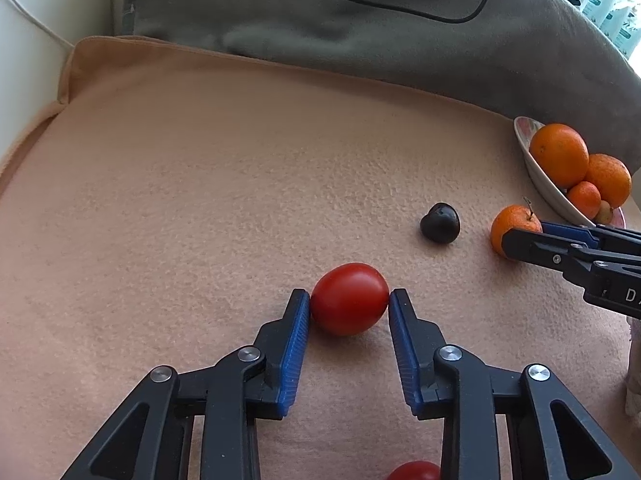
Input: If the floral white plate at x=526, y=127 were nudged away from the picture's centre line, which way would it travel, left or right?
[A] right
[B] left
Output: [A] right
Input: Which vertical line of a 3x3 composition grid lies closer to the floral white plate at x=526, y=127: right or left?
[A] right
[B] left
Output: [A] right
